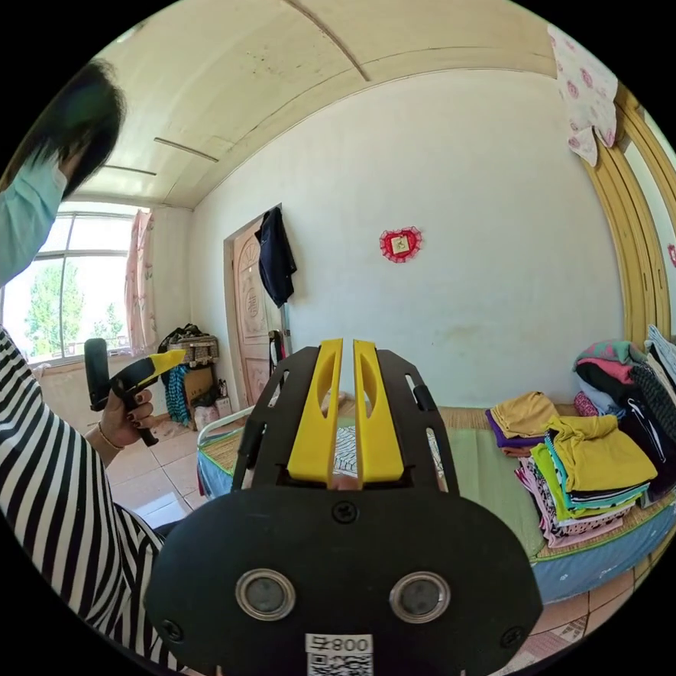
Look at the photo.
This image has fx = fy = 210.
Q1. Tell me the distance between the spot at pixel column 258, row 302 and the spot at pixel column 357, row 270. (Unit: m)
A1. approx. 1.2 metres

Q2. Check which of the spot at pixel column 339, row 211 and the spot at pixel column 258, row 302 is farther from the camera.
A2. the spot at pixel column 258, row 302

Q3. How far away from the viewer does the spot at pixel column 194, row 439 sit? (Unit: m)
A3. approx. 2.2 metres

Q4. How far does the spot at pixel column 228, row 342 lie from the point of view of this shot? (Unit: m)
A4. approx. 2.7 metres

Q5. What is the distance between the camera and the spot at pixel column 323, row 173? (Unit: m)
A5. approx. 1.7 metres

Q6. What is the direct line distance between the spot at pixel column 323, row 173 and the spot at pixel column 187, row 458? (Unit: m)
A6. approx. 3.3 metres

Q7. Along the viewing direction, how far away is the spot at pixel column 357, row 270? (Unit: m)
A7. approx. 1.6 metres

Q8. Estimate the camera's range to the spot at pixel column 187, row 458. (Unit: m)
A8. approx. 1.8 metres

